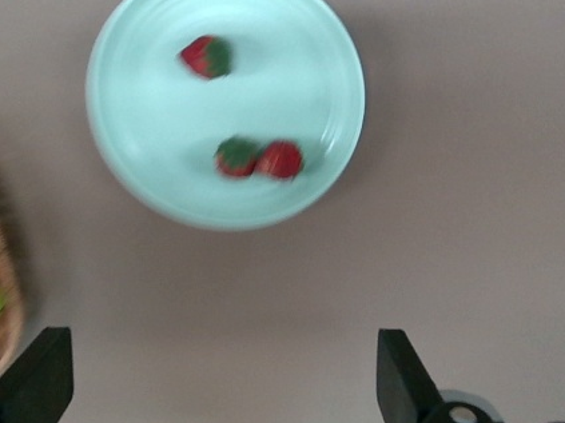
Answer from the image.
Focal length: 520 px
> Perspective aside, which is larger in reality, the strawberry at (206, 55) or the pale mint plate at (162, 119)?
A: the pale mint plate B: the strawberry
A: the pale mint plate
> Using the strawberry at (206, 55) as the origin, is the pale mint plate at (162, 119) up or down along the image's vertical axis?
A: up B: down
B: down
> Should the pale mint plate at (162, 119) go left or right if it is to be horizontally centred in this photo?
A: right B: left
A: right
